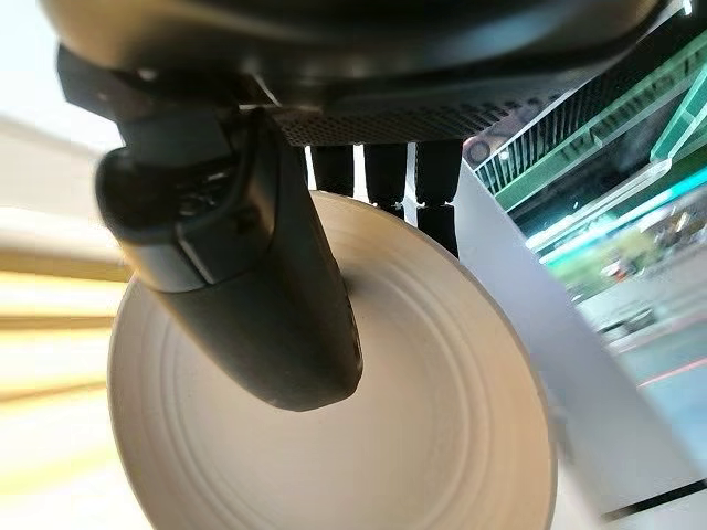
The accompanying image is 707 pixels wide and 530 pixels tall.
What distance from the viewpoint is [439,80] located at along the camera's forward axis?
1.95 inches

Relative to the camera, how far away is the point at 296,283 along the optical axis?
5.8cm

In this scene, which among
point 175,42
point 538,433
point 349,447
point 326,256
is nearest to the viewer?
point 175,42

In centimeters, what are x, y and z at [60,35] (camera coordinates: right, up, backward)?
(-3.6, 3.0, -4.1)

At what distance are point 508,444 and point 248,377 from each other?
0.079 meters

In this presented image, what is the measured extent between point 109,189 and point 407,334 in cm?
9.2

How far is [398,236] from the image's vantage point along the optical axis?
0.320 feet

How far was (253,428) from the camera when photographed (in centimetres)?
13.6

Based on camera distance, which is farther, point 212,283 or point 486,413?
point 486,413

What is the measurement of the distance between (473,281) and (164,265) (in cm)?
7.6

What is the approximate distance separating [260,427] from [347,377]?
7.3 centimetres

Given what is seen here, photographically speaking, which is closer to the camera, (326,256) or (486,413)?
(326,256)

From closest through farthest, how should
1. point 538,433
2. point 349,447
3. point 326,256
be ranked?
1. point 326,256
2. point 538,433
3. point 349,447

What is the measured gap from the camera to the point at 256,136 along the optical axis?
47 millimetres

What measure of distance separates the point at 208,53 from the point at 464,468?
4.99 inches

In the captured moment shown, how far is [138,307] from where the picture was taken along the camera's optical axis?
12.5cm

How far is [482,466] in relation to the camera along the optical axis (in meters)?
0.106

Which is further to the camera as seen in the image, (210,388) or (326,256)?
(210,388)

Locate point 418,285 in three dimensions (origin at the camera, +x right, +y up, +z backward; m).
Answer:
(0.020, -0.003, -0.103)

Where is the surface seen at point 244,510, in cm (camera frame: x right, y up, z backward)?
(-4.4, -9.5, -13.5)

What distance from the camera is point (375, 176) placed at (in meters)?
0.127

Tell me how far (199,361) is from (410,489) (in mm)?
96

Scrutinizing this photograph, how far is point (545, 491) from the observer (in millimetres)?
90
